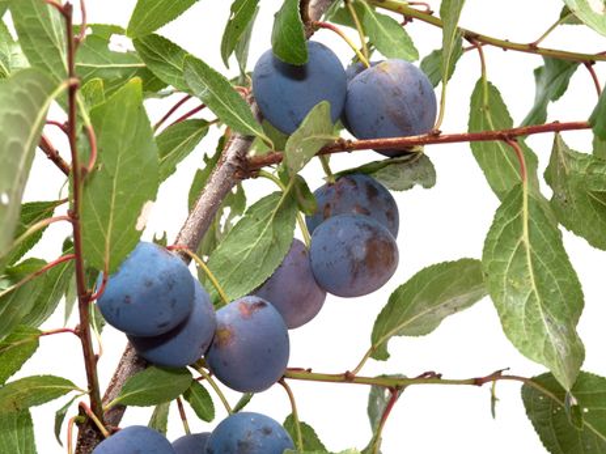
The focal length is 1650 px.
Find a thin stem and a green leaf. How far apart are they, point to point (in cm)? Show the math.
Thin stem: at (293, 414), depth ≈ 58.4 cm
Green leaf: at (535, 285), depth ≈ 52.6 cm
Gap across the image ≈ 9.2 cm
Depth gap = 58.4 - 52.6 = 5.8 cm
Total distance = √(gap across the image² + depth gap²) = √(9.2² + 5.8²) = 10.9 cm
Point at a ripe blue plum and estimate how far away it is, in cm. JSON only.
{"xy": [148, 292], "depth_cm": 49.4}
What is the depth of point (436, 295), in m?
0.60
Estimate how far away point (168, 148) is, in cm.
62.5
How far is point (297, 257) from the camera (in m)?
0.58
